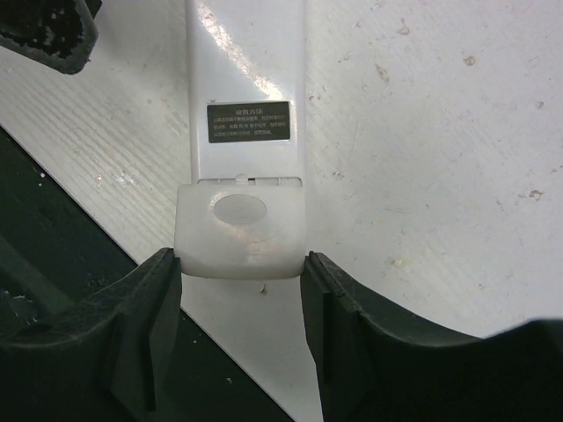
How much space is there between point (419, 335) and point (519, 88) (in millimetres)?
184

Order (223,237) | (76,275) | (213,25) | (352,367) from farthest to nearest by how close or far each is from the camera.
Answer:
(76,275) > (213,25) > (223,237) > (352,367)

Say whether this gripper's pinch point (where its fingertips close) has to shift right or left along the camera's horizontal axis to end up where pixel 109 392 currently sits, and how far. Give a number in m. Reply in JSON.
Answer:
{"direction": "left", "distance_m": 0.018}

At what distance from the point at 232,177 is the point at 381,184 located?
7.8 cm

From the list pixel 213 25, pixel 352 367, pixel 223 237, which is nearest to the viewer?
pixel 352 367

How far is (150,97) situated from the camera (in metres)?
0.183

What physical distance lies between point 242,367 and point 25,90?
17.9 cm

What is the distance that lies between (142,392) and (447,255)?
168 mm

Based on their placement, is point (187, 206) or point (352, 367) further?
point (187, 206)

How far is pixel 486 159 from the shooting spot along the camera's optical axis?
0.672 ft

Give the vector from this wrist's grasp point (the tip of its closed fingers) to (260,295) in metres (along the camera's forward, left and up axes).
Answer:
(0.051, -0.005, -0.026)

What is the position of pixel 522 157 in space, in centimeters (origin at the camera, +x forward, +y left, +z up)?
(20.7, -12.4, 2.8)

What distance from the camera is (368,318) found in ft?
0.271

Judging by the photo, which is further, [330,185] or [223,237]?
[330,185]

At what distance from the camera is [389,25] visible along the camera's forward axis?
0.192 meters

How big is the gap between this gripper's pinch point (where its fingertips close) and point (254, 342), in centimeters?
7.5

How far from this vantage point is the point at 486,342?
44mm

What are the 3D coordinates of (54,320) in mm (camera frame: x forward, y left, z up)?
(76, 48, -23)

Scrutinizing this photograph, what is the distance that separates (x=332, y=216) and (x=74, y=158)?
0.439 feet

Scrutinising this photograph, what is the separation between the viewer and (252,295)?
0.654ft

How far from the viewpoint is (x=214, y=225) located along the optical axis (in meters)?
0.139

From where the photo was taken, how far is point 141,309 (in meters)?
0.094

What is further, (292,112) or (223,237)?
(292,112)

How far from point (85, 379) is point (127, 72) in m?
0.159

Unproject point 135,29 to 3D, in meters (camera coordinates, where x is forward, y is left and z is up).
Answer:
(0.179, 0.071, 0.088)

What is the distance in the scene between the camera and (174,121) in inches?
7.30

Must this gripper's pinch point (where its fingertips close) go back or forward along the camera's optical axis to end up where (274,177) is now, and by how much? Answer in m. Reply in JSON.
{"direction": "forward", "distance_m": 0.027}
